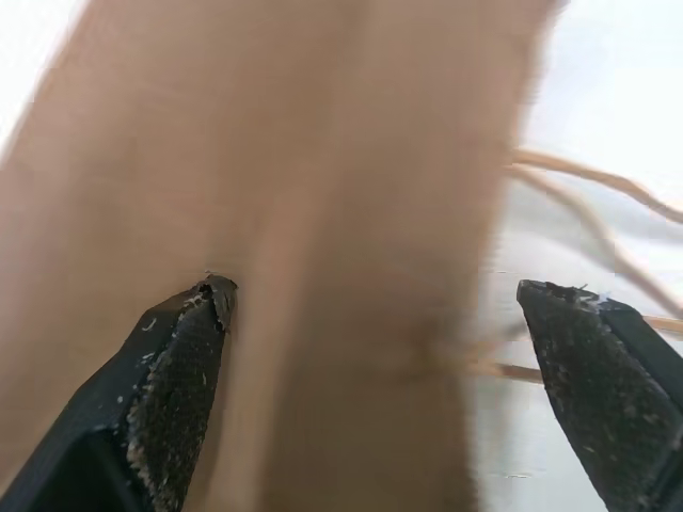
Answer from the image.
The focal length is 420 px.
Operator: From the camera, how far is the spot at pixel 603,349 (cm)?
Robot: Somewhere near 7.1 cm.
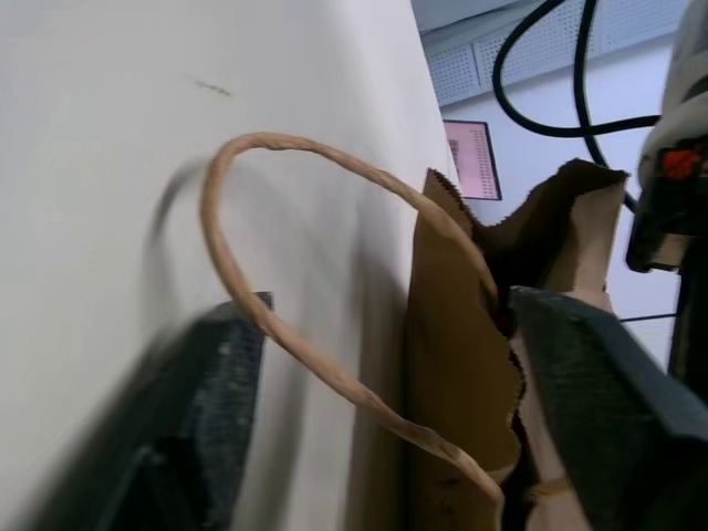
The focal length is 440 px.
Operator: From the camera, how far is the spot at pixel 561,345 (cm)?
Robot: Somewhere near 8.2 cm.
